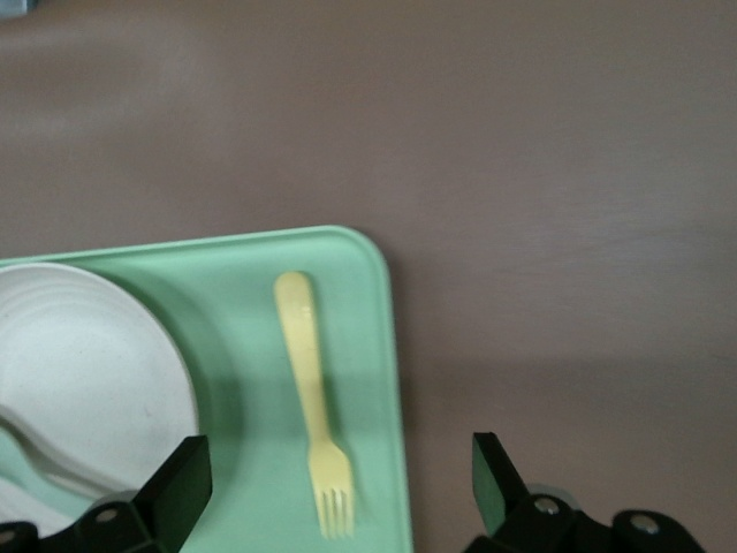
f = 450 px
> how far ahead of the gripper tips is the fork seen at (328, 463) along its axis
95 mm
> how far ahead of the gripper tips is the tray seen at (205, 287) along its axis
118 mm
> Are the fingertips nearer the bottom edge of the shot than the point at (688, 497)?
no
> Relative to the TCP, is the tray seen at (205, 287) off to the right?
no
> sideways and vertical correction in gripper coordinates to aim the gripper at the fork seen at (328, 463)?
14 mm left, then 63 mm down
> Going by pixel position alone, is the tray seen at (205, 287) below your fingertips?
no
